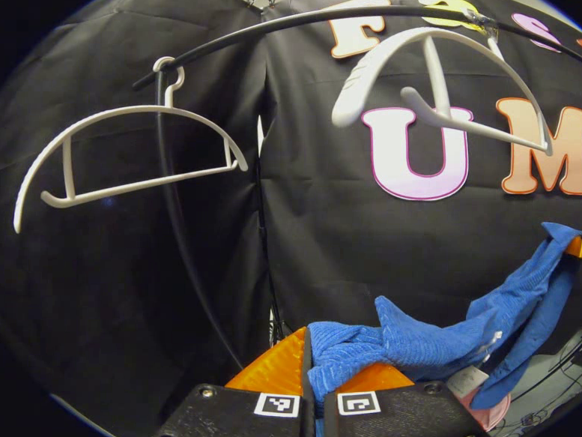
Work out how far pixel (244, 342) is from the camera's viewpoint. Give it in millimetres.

I'd estimate 770 mm.

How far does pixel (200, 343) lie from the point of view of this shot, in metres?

Its depth is about 0.569 m.

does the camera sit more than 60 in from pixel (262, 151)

nope

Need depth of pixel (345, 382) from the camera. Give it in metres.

0.075 m, roughly.

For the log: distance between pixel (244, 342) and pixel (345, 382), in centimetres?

Around 84.9 cm.

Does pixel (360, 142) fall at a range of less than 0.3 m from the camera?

nope

